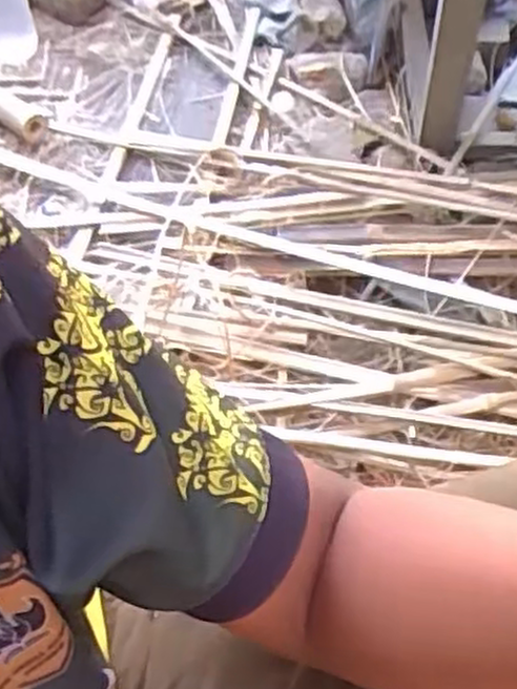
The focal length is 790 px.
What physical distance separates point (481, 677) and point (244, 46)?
1160mm

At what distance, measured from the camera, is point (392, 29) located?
4.011 ft

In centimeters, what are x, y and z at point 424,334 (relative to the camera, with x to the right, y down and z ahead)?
(19.7, -0.8, 92.8)

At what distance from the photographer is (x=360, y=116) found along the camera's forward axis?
1121 millimetres

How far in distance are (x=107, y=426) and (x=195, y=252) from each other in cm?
74.3

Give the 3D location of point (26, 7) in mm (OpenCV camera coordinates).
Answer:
(-318, -460, 1254)

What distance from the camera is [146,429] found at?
26.9 cm

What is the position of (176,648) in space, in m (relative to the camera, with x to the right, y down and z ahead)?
(-0.044, 0.162, 0.402)

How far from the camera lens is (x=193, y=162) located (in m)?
1.098

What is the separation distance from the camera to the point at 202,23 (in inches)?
51.16

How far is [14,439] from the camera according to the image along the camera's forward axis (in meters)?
0.250

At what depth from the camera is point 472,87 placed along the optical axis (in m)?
1.240

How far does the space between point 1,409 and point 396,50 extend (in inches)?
44.19

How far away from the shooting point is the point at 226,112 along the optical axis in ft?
3.883

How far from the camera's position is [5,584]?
25.4 centimetres

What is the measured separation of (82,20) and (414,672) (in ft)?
4.049

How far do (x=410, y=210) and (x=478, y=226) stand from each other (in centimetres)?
8.8

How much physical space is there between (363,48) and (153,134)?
35.1cm
